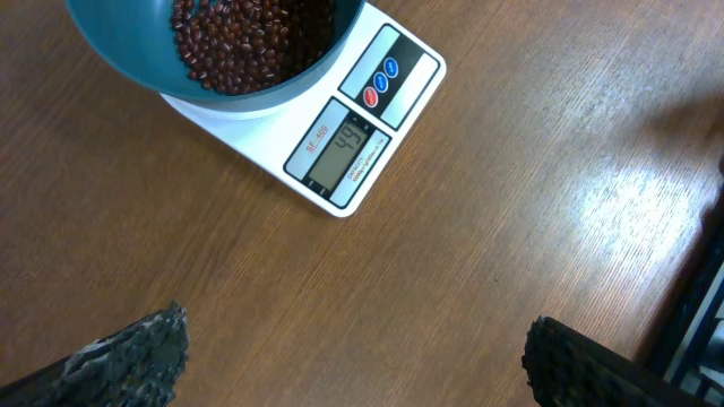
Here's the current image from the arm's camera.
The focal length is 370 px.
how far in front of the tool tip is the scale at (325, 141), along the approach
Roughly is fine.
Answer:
~8 inches
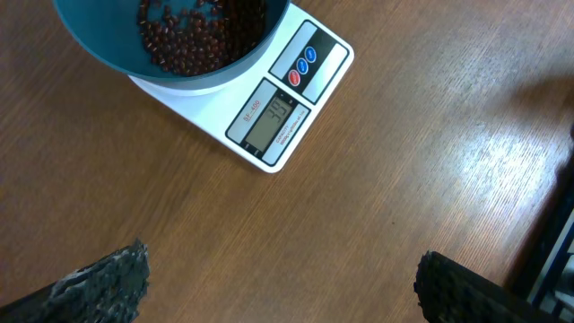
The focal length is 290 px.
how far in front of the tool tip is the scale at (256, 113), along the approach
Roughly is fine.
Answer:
~8 inches
